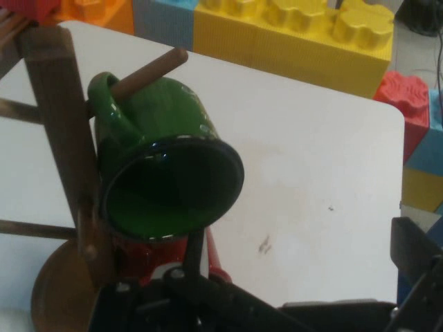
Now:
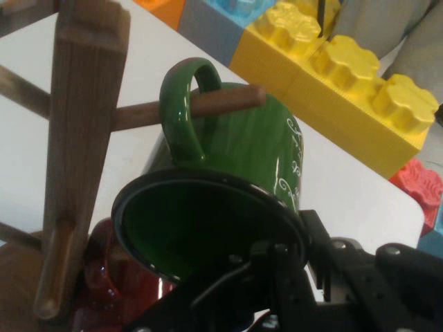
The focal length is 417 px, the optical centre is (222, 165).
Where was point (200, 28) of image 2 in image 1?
[154, 25]
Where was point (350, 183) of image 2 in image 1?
[327, 111]
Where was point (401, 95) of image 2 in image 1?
[355, 18]
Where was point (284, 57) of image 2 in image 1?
[238, 22]
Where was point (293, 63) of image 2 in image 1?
[249, 25]
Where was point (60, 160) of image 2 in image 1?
[62, 152]
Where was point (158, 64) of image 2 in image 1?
[125, 69]
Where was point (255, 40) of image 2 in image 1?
[206, 17]
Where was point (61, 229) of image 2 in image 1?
[84, 206]
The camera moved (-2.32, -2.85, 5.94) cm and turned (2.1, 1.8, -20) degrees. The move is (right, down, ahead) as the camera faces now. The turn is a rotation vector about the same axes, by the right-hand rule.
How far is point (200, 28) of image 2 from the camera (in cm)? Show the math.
In image 1: (154, 25)
Lens distortion: small
Without the rotation = (154, 25) rotated by (-2.1, -1.8, 20) degrees = (191, 24)
Shift in x = 191 - 200 = -9 px, too small to triangulate
Depth by eye ≈ 94.9 cm
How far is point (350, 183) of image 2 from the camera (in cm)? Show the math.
In image 1: (327, 111)
Lens distortion: small
Without the rotation = (327, 111) rotated by (-2.1, -1.8, 20) degrees = (323, 163)
Shift in x = 323 - 350 = -27 px
Pixels from centre = 323 - 222 = 101 px
Depth = (focal length * move right - pixels from centre * move ahead) / shift = (417 * (-2.32) - 101 * 5.94) / (-27) = (-967.44 - 599.94) / (-27) = -1567.38 / (-27) = 58.1 cm
